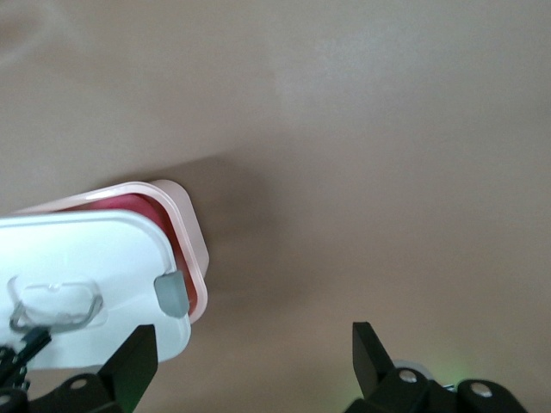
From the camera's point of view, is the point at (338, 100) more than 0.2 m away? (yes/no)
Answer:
yes
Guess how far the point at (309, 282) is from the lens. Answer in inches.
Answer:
25.5 in
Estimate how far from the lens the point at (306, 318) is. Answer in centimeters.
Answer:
67.3 cm
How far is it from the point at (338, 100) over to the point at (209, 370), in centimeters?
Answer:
61.2 cm
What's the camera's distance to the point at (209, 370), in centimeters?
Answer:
72.2 cm
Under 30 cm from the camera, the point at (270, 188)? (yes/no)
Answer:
no
